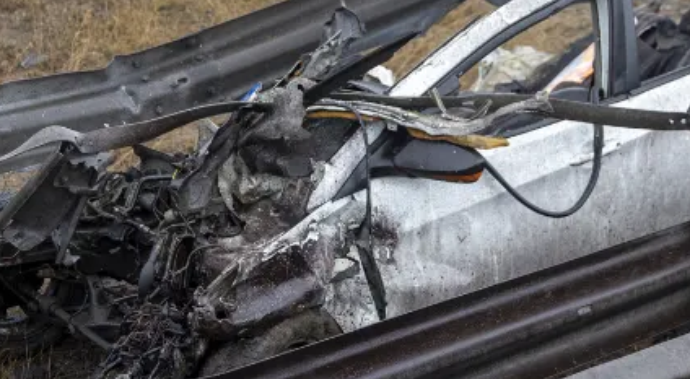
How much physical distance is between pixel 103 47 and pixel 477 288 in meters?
5.02

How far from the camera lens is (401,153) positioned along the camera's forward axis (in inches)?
208

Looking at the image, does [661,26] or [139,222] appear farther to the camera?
[661,26]

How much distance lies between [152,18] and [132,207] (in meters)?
4.75

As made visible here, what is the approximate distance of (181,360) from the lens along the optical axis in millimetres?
4921

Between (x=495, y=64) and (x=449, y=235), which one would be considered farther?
(x=495, y=64)

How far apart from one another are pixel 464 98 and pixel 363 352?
113cm

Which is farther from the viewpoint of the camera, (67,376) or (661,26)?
(661,26)

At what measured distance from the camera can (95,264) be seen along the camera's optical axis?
19.0ft

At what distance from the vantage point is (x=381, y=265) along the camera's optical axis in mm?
5276

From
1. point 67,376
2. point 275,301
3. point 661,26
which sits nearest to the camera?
point 275,301

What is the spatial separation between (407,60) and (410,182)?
4574 millimetres

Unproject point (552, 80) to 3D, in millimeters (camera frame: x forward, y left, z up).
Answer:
(7460, -1133, 595)

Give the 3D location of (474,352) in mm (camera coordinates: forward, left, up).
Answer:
(4940, -465, -584)

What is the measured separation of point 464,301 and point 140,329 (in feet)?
3.92

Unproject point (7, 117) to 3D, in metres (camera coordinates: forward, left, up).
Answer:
(6.47, 1.57, 0.33)

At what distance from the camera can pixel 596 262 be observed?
5.48 m

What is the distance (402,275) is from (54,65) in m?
4.90

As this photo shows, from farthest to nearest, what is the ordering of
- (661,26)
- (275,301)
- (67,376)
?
(661,26) > (67,376) > (275,301)

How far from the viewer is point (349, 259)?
517 centimetres

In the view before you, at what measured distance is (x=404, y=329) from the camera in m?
4.93

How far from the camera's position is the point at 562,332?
5167mm

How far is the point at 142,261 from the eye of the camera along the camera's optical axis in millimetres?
5723
